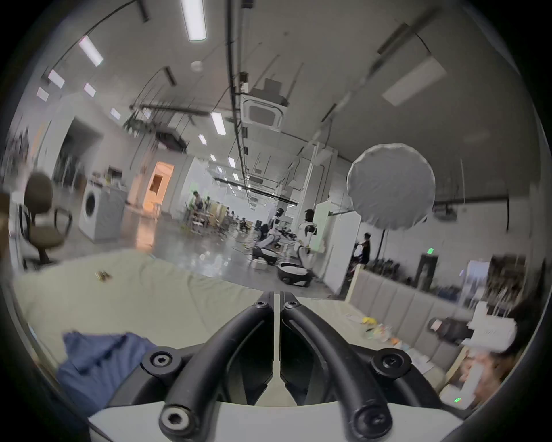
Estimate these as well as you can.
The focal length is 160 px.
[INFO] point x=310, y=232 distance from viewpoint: 465 centimetres.
